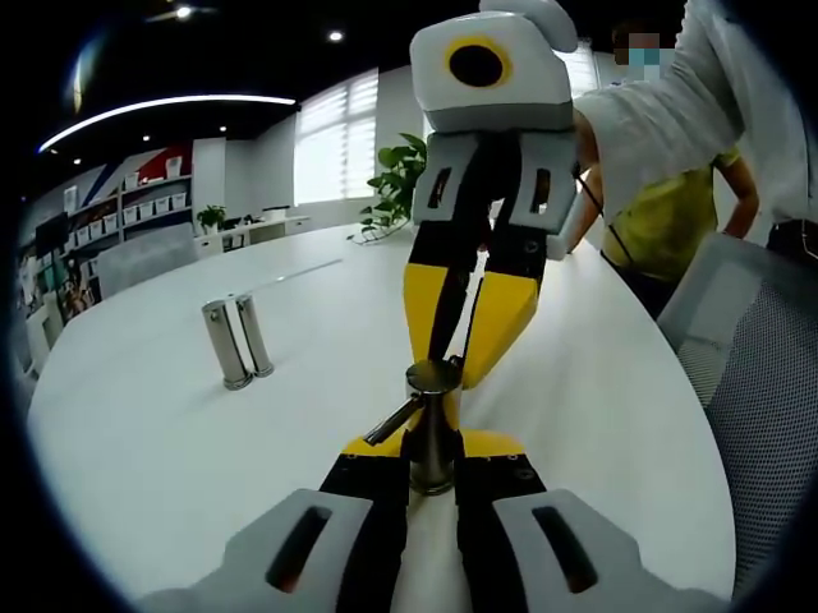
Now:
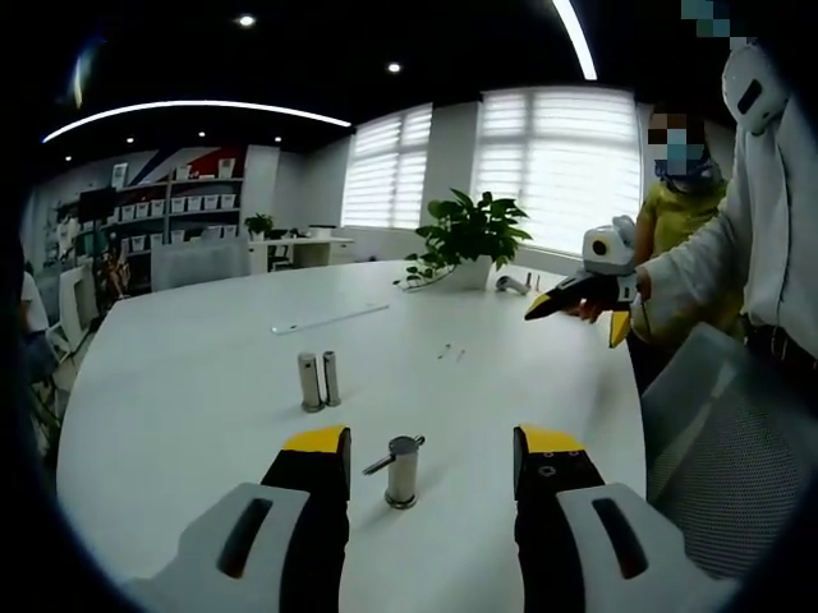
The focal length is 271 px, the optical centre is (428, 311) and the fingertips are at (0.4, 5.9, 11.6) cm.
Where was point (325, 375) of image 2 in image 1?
[246, 334]
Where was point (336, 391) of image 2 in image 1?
[264, 354]
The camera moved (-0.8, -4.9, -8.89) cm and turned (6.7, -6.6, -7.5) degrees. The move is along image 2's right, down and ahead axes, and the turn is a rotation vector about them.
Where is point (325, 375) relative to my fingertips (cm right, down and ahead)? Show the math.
Match in image 1: (246, 334)
Lens distortion: too large to triangulate
Estimated depth ≈ 26.7 cm
Right of the camera ≈ -10.9 cm
Down from the camera ≈ 6.8 cm
From the fingertips = (right, down, depth) - fingertips = (-10.9, 6.8, 26.7) - (0.4, 5.9, 11.6) = (-11.3, 0.9, 15.1) cm
If I closed now, would that point be between the fingertips? no
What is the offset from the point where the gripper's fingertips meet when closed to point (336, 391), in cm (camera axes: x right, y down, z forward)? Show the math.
Match in image 1: (264, 354)
Lens distortion: too large to triangulate
Estimated depth ≈ 27.8 cm
Right of the camera ≈ -10.1 cm
Down from the camera ≈ 8.9 cm
From the fingertips = (right, down, depth) - fingertips = (-10.1, 8.9, 27.8) - (0.4, 5.9, 11.6) = (-10.5, 3.0, 16.2) cm
If I closed now, would that point be between the fingertips? no
